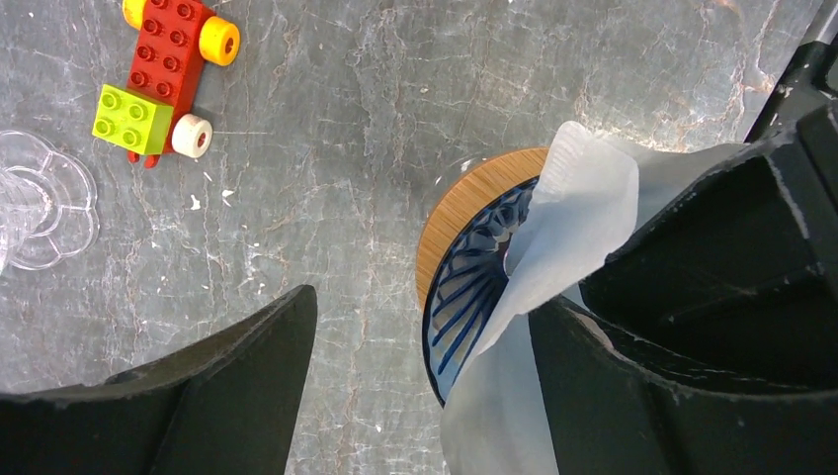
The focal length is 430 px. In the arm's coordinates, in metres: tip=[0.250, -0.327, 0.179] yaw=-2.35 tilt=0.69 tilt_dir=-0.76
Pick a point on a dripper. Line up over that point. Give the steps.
Dripper: pixel (471, 282)
Spot straight below the gripper: (421, 275)
Error right in the picture ≈ 0.016 m
Error up in the picture ≈ 0.008 m
Picture right, in the arm's axes = (cos(yaw), sin(yaw)) = (cos(-2.35), sin(-2.35)) = (-0.703, -0.711)
Picture up, in the arm's axes = (-sin(yaw), cos(yaw)) = (0.711, -0.703)
Move = error right · picture right + error up · picture up = 0.016 · (-0.703, -0.711) + 0.008 · (0.711, -0.703) = (-0.006, -0.017) m
Target = tip + move = (0.250, -0.327) + (-0.006, -0.017) = (0.244, -0.344) m
Length of the move = √((-0.006)² + (-0.017)²) = 0.018 m
Lined up before the move (within 0.02 m)? 0.018 < 0.02, so yes
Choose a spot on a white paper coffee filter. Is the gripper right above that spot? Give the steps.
White paper coffee filter: pixel (553, 287)
Spot straight below the gripper: (421, 275)
Error right in the picture ≈ 0.033 m
Error up in the picture ≈ 0.016 m, ignoring height (the point only appears below the landing spot because of the viewpoint)
Picture right, in the arm's axes = (cos(yaw), sin(yaw)) = (cos(-2.35), sin(-2.35)) = (-0.703, -0.711)
Picture up, in the arm's axes = (-sin(yaw), cos(yaw)) = (0.711, -0.703)
Move = error right · picture right + error up · picture up = 0.033 · (-0.703, -0.711) + 0.016 · (0.711, -0.703) = (-0.012, -0.035) m
Target = tip + move = (0.250, -0.327) + (-0.012, -0.035) = (0.238, -0.362) m
Length of the move = √((-0.012)² + (-0.035)²) = 0.037 m
Lined up (within 0.02 m)? 0.037 ≥ 0.02, so no
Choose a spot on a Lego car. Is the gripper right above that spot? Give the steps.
Lego car: pixel (163, 79)
Spot straight below the gripper: (421, 275)
Error right in the picture ≈ -0.161 m
Error up in the picture ≈ 0.095 m
Picture right, in the arm's axes = (cos(yaw), sin(yaw)) = (cos(-2.35), sin(-2.35)) = (-0.703, -0.711)
Picture up, in the arm's axes = (-sin(yaw), cos(yaw)) = (0.711, -0.703)
Move = error right · picture right + error up · picture up = -0.161 · (-0.703, -0.711) + 0.095 · (0.711, -0.703) = (0.181, 0.048) m
Target = tip + move = (0.250, -0.327) + (0.181, 0.048) = (0.431, -0.279) m
Length of the move = √(0.181² + 0.048²) = 0.187 m
Lined up (within 0.02 m)? 0.187 ≥ 0.02, so no
